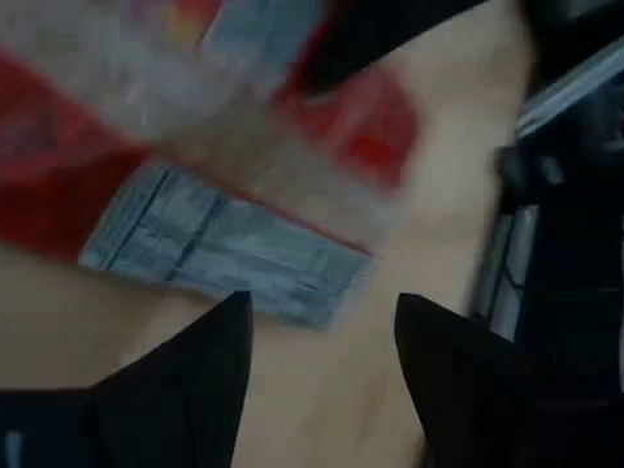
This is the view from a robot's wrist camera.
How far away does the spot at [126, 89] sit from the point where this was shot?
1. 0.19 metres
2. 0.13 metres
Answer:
2. 0.13 metres
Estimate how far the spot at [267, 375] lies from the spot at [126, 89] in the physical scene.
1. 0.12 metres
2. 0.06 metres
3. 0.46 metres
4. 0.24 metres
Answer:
1. 0.12 metres
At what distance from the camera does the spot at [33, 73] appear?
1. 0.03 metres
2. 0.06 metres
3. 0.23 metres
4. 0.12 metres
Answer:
4. 0.12 metres
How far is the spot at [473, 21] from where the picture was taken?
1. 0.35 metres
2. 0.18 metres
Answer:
1. 0.35 metres
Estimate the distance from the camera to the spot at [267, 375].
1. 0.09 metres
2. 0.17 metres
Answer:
2. 0.17 metres
